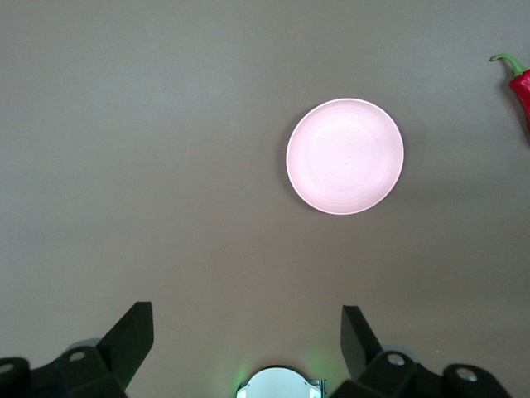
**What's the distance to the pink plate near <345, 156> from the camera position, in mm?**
566 millimetres

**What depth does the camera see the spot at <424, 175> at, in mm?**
572 millimetres

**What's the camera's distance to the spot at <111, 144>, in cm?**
58.9 centimetres

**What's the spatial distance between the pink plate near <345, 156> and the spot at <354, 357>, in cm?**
47.2 centimetres

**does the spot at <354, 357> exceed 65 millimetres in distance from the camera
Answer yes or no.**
Yes

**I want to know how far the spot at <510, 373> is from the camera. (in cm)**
66.6 centimetres

